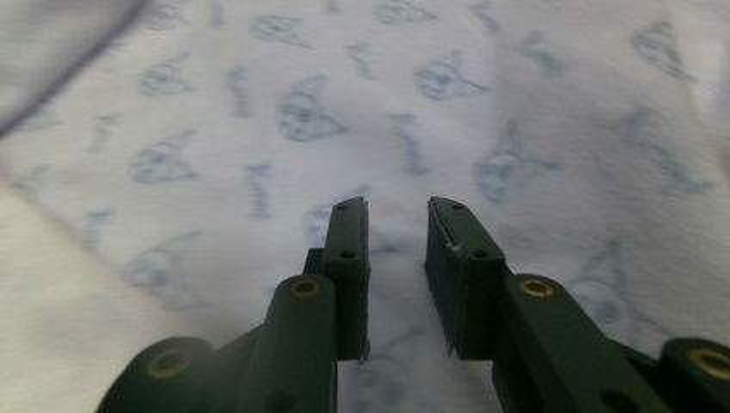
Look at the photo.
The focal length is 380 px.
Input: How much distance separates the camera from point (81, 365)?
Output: Maybe 11.9 centimetres.
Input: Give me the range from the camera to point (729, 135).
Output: Close to 13.3 centimetres.
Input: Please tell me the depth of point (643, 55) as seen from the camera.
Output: 15.3 centimetres, roughly.
